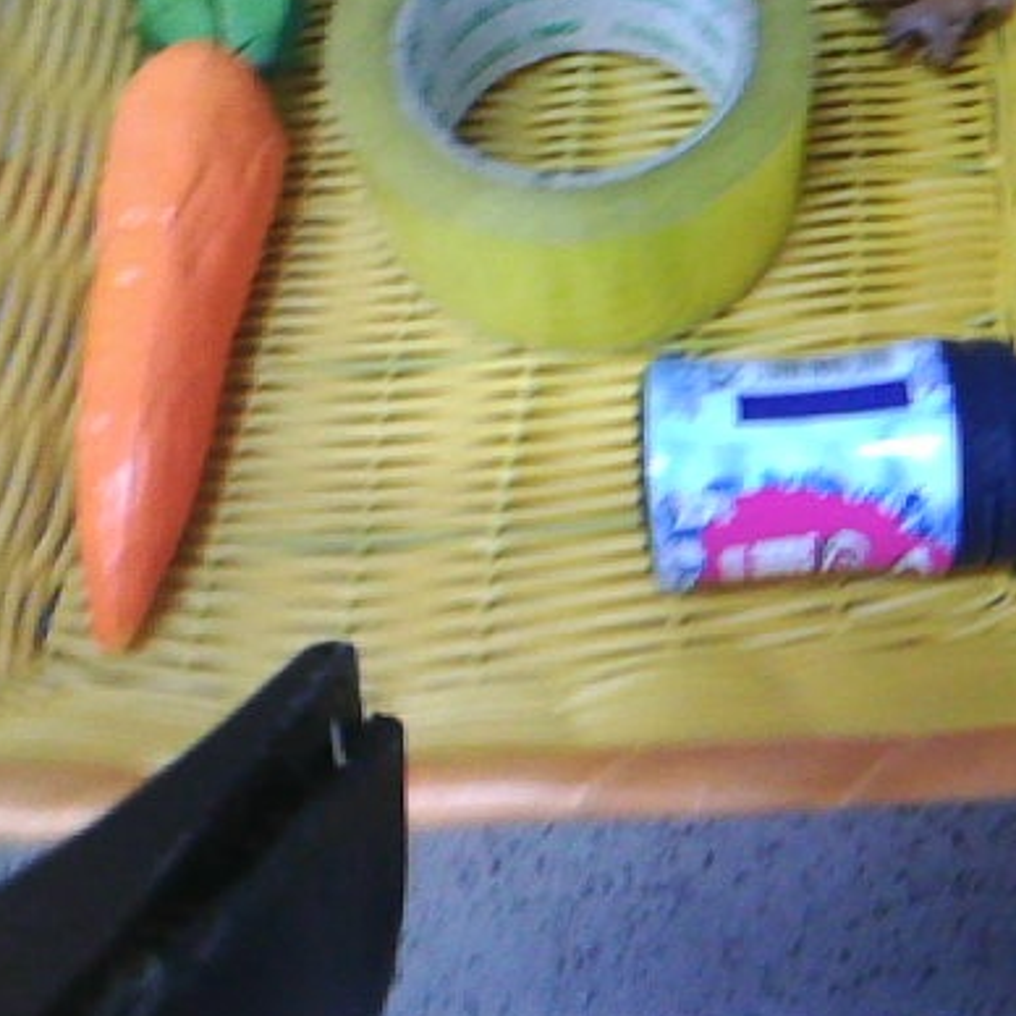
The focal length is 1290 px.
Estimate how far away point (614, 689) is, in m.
0.26
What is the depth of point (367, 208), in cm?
33.8
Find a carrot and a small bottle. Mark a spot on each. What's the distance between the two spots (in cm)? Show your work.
Carrot: at (197, 140), depth ~ 30.4 cm
Small bottle: at (891, 456), depth ~ 24.7 cm
Offset in the image plane ~ 17.0 cm
Depth offset = 30.4 - 24.7 = 5.7 cm
Total distance = sqrt(offset in the image plane**2 + depth offset**2) = sqrt(17.0**2 + 5.7**2) = 17.9 cm
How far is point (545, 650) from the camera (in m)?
0.28
